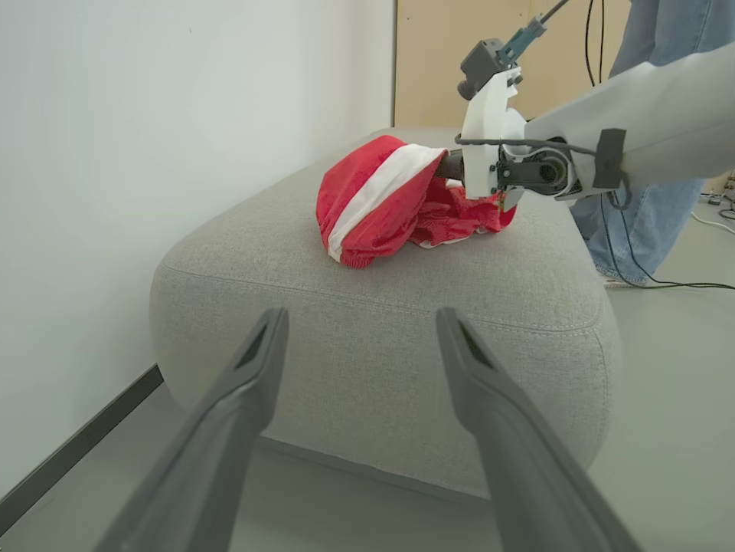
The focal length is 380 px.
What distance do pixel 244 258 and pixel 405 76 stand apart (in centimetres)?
155.5

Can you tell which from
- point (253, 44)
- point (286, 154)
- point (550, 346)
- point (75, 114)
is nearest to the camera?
point (550, 346)

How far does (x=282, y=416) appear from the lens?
45.2 cm

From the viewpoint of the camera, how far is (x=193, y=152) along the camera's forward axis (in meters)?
0.733

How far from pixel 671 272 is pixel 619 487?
84.2cm

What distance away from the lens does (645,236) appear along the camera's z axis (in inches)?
35.78

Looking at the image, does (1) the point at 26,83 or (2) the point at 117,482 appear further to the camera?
(2) the point at 117,482

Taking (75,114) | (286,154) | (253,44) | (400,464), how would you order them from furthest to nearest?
(286,154) → (253,44) → (75,114) → (400,464)

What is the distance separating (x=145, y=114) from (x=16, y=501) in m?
0.630

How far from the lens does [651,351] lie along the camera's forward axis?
30.99 inches

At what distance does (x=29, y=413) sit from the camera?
514 mm

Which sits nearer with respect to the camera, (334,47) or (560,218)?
(560,218)

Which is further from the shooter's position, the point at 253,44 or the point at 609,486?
the point at 253,44

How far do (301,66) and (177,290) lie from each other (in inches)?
32.69

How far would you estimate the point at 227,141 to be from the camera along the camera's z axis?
807 millimetres

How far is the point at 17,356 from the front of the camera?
493 mm

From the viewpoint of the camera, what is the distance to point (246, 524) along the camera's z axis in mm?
488

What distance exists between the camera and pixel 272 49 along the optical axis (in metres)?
0.895

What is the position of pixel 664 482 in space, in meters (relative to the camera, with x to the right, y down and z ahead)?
(0.455, 0.316, 0.530)

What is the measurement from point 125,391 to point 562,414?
72.3 cm

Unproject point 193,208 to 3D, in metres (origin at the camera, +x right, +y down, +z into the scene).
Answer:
(-0.354, -0.138, 0.757)

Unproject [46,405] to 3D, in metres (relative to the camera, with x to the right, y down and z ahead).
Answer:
(-0.488, 0.196, 0.537)

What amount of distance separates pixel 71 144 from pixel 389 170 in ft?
1.597
